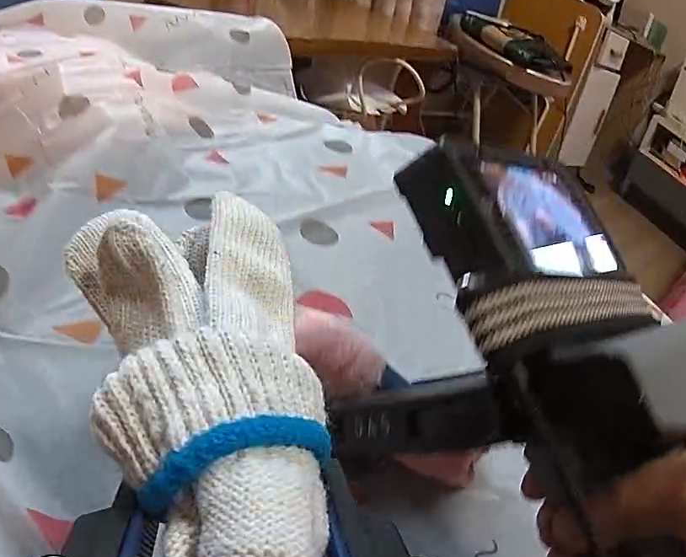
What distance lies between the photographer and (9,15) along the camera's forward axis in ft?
1.817

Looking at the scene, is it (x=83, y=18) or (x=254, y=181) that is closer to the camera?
(x=254, y=181)

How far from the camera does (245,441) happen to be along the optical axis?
90 mm

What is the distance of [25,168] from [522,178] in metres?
0.388

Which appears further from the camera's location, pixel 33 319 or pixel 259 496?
pixel 33 319

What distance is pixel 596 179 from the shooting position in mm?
2300

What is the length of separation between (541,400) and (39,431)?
0.231 m

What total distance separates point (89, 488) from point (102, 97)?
1.175ft

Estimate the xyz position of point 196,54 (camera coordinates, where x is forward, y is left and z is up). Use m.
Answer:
(0.669, 0.192, 0.325)

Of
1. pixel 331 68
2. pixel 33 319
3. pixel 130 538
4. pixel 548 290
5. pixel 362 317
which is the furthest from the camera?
pixel 331 68

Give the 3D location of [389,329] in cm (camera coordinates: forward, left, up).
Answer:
(34.9, -3.2, -3.4)

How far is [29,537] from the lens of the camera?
0.175 m

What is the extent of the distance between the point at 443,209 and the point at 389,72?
1017 mm

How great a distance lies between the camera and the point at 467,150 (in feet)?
0.579

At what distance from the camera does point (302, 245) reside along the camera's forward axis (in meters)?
0.397

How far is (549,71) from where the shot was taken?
1.497 m

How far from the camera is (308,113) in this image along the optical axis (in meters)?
0.662
